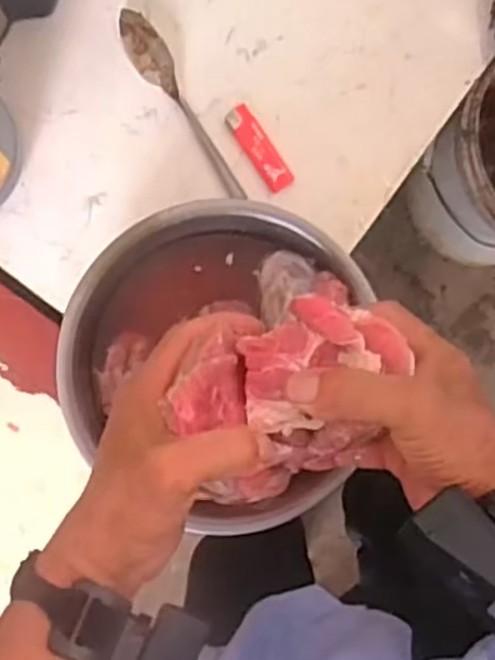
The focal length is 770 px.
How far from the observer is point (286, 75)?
666 mm

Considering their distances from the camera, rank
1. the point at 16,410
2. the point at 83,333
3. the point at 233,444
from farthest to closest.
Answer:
the point at 16,410 > the point at 83,333 > the point at 233,444

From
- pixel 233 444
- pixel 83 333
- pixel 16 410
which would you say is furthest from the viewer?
pixel 16 410

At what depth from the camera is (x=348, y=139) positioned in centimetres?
66.8

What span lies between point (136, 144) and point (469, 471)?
0.414 metres

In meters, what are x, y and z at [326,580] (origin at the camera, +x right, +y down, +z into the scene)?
(0.074, 0.233, 0.700)

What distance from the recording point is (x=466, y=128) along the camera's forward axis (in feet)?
3.362

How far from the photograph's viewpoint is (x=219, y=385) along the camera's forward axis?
0.393 meters

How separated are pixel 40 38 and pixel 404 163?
0.322 meters

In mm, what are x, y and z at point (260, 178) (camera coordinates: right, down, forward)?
(12, -130, 661)

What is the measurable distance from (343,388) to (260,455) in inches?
2.16

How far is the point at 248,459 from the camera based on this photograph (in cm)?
38.3

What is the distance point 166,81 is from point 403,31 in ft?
0.693

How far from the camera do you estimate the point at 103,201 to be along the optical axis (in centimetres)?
65.3

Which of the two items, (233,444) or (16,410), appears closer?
(233,444)

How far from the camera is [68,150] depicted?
0.650 metres

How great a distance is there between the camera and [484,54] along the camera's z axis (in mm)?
677

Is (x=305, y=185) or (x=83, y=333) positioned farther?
(x=305, y=185)

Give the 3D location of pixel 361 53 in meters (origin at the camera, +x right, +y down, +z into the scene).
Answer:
(0.100, -0.241, 0.673)

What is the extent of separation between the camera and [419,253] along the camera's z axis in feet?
4.582

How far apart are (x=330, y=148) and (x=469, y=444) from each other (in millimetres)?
367

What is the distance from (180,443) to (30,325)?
1.060 ft
